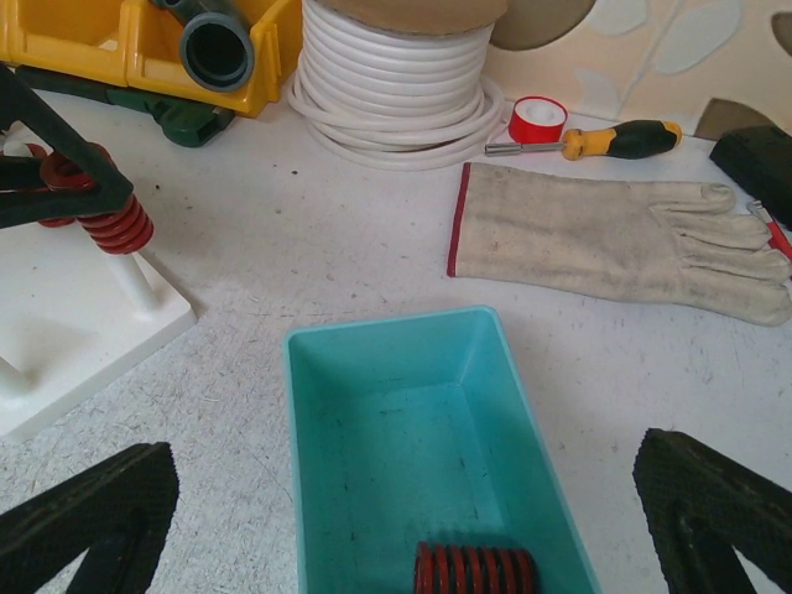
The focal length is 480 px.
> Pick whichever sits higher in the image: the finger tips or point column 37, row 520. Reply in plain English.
The finger tips are higher in the image.
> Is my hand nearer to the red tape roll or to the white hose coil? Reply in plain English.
The white hose coil.
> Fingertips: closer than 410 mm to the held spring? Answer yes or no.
yes
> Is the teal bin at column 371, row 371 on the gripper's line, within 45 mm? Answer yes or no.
no
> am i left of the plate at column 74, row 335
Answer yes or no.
no
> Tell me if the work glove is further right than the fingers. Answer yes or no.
yes
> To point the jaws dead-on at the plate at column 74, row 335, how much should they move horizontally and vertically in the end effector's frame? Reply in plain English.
Go 196 mm left and 79 mm down.
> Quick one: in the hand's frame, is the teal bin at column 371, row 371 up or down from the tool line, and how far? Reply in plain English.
Move 87 mm down.
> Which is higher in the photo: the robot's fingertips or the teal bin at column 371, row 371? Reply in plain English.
The teal bin at column 371, row 371 is higher in the photo.
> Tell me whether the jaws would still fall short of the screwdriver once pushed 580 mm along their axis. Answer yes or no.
no
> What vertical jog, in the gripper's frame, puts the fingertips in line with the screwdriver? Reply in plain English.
You need 7 mm up.
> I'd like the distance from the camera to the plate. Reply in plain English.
About 287 mm.
